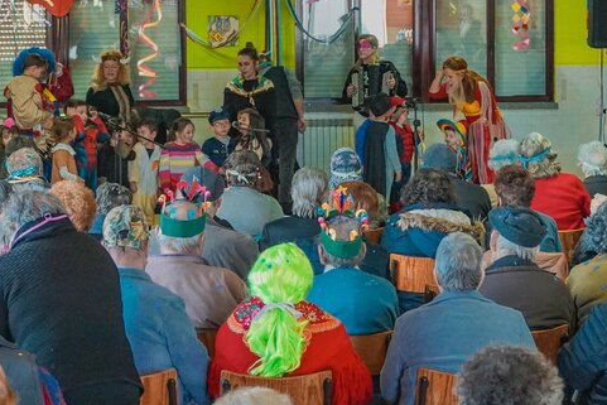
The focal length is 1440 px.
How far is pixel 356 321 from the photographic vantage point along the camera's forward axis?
5.07m

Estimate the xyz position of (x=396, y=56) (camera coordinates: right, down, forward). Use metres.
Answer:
(0.95, -1.49, 14.62)

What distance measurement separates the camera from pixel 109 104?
12091 mm

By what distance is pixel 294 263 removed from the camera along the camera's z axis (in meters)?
4.43

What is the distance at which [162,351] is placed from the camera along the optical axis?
4678mm

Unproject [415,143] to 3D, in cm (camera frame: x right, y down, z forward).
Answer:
(93, -49, 1193)

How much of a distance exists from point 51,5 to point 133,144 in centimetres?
269

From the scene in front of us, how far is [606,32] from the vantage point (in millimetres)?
12618

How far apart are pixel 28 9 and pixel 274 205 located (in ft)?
26.1

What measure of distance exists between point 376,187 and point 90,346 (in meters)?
7.69

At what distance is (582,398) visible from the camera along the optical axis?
4672mm

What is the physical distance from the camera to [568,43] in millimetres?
14743

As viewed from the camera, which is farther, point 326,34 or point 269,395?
point 326,34

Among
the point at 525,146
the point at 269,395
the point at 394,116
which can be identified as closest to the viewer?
the point at 269,395

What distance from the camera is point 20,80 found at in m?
11.7

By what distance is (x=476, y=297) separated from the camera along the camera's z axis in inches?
180

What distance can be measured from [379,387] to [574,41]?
1012 cm

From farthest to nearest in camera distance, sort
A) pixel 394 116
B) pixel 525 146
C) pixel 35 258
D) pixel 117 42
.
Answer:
pixel 117 42
pixel 394 116
pixel 525 146
pixel 35 258

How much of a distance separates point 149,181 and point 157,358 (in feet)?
20.6

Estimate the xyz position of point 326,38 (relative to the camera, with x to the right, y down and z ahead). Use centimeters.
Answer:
(23, -165, 1442)

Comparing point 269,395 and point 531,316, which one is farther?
point 531,316

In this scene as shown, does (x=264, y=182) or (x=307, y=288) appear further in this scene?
(x=264, y=182)

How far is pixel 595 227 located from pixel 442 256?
1.32 metres
